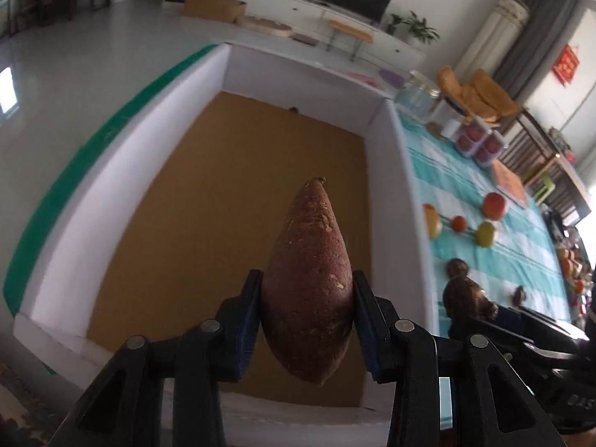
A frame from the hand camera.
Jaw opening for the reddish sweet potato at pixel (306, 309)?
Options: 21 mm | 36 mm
36 mm

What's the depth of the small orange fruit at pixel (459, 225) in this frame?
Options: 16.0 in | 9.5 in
16.0 in

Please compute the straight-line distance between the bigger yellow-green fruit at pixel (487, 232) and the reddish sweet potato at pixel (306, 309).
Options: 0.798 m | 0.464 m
0.464 m

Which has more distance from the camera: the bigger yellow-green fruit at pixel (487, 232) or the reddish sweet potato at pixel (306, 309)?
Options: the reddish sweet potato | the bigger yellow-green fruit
the bigger yellow-green fruit

